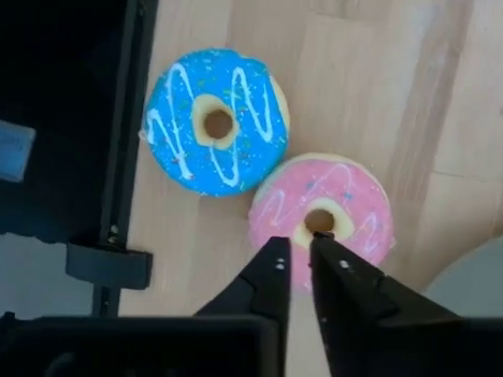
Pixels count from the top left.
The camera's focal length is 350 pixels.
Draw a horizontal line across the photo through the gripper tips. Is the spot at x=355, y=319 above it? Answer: no
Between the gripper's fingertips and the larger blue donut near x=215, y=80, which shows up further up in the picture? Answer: the larger blue donut near x=215, y=80
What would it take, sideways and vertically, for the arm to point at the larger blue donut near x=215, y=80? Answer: 1.5 inches to the left, then 1.7 inches up
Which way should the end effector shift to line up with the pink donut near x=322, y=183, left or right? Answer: right
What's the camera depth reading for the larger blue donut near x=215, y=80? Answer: 7.4 inches
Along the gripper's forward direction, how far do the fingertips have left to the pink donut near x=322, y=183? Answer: 3.3 inches
